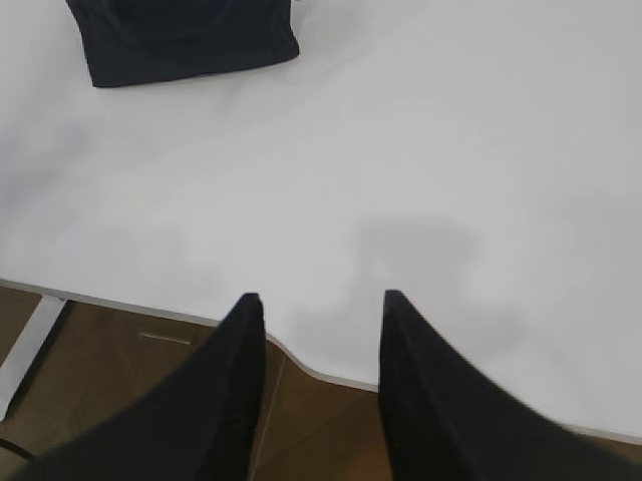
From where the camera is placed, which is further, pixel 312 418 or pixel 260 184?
pixel 312 418

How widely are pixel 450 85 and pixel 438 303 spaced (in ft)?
0.88

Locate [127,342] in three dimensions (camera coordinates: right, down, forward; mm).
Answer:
(-448, 276, 1138)

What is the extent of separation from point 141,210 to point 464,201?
11.50 inches

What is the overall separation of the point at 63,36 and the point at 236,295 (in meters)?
0.44

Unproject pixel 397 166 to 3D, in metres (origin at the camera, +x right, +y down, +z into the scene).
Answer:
(0.072, -0.053, 0.473)

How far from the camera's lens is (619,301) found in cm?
38.6

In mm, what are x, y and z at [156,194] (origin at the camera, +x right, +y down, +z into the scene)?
(-154, -25, 457)

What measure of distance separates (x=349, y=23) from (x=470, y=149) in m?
0.25

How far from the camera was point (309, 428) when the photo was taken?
101.0 cm

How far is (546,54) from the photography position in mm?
569

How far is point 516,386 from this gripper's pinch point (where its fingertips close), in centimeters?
28.2

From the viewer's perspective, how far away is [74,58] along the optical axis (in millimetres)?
584

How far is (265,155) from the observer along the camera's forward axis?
485 millimetres

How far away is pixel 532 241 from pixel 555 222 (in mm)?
31

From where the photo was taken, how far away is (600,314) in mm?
380

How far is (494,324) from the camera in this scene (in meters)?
0.38

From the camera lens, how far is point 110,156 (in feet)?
1.60

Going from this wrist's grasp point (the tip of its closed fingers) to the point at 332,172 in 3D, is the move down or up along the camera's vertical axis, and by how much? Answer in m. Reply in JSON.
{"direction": "up", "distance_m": 0.073}

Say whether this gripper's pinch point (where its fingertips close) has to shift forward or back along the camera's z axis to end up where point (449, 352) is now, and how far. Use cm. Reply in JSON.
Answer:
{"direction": "back", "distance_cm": 3.2}

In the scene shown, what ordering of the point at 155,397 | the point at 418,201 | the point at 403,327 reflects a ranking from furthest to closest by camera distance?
the point at 418,201
the point at 403,327
the point at 155,397

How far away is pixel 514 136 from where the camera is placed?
1.618ft

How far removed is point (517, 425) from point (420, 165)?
42.0cm

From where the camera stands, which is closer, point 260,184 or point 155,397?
point 155,397

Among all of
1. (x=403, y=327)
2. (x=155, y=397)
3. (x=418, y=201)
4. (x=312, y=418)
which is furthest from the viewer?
(x=312, y=418)

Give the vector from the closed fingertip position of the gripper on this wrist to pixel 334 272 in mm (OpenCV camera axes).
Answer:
(11, 16, 285)

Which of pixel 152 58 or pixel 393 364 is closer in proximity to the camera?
pixel 393 364
